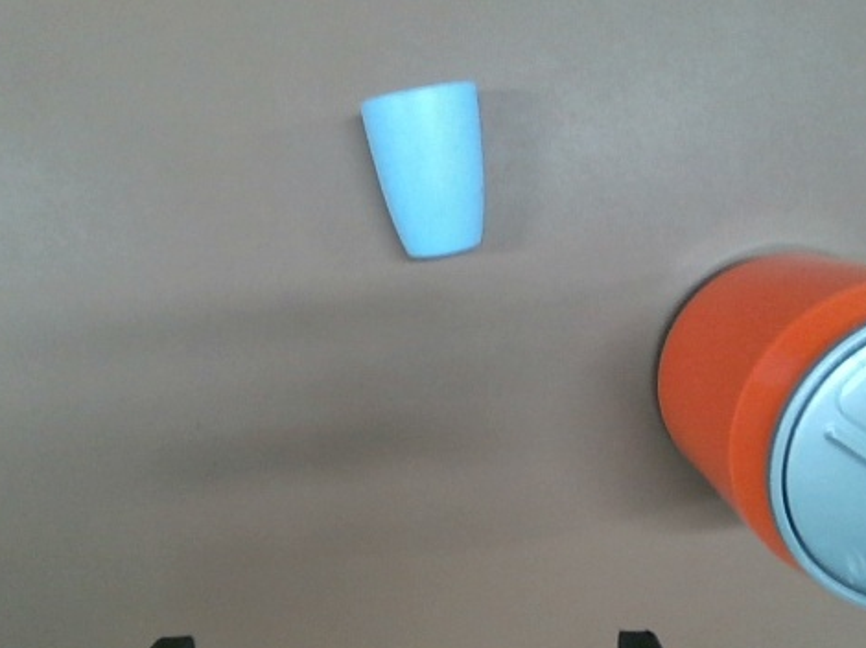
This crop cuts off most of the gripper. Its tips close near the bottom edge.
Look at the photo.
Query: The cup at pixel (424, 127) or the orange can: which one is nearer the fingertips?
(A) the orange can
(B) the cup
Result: A
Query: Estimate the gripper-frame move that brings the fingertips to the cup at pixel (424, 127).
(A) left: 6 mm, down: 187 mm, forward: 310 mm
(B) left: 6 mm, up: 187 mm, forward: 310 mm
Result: B
